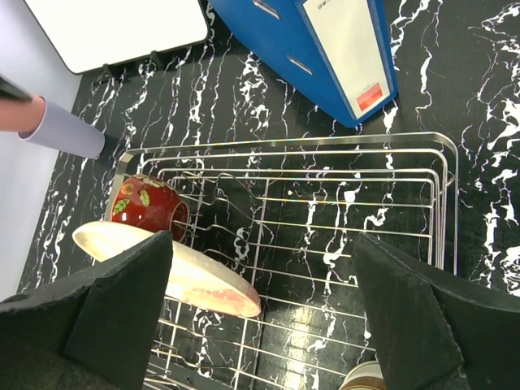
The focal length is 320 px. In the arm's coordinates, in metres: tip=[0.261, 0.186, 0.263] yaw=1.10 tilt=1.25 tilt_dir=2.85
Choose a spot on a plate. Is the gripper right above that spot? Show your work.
Plate: pixel (231, 292)
Spot straight below the gripper: (368, 278)
Gap right in the picture ≈ -0.101 m
Gap up in the picture ≈ -0.016 m
Picture right, in the arm's axes = (cos(yaw), sin(yaw)) = (cos(1.10), sin(1.10)) = (0.454, 0.891)
Picture up, in the arm's axes = (-sin(yaw), cos(yaw)) = (-0.891, 0.454)
Move = gap right × picture right + gap up × picture up = -0.101 × (0.454, 0.891) + (-0.016) × (-0.891, 0.454) = (-0.032, -0.097) m
Goal = tip + move = (0.261, 0.186) + (-0.032, -0.097) = (0.229, 0.089) m
Length of the move = √((-0.032)² + (-0.097)²) = 0.102 m
Lined up (within 0.02 m)? 0.102 ≥ 0.02, so no
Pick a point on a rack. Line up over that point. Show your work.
Rack: pixel (280, 207)
Spot straight below the gripper: (368, 278)
Gap right in the picture ≈ -0.104 m
Gap up in the picture ≈ 0.098 m
Picture right, in the arm's axes = (cos(yaw), sin(yaw)) = (cos(1.10), sin(1.10)) = (0.454, 0.891)
Picture up, in the arm's axes = (-sin(yaw), cos(yaw)) = (-0.891, 0.454)
Move = gap right × picture right + gap up × picture up = -0.104 × (0.454, 0.891) + 0.098 × (-0.891, 0.454) = (-0.135, -0.048) m
Goal = tip + move = (0.261, 0.186) + (-0.135, -0.048) = (0.126, 0.138) m
Length of the move = √((-0.135)² + (-0.048)²) = 0.143 m
Already lined up (within 0.02 m)? 0.143 ≥ 0.02, so no
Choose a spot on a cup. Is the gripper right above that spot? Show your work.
Cup: pixel (147, 205)
Spot straight below the gripper: (368, 278)
Gap right in the picture ≈ -0.222 m
Gap up in the picture ≈ 0.087 m
Picture right, in the arm's axes = (cos(yaw), sin(yaw)) = (cos(1.10), sin(1.10)) = (0.454, 0.891)
Picture up, in the arm's axes = (-sin(yaw), cos(yaw)) = (-0.891, 0.454)
Move = gap right × picture right + gap up × picture up = -0.222 × (0.454, 0.891) + 0.087 × (-0.891, 0.454) = (-0.178, -0.158) m
Goal = tip + move = (0.261, 0.186) + (-0.178, -0.158) = (0.083, 0.028) m
Length of the move = √((-0.178)² + (-0.158)²) = 0.238 m
Lined up (within 0.02 m)? 0.238 ≥ 0.02, so no
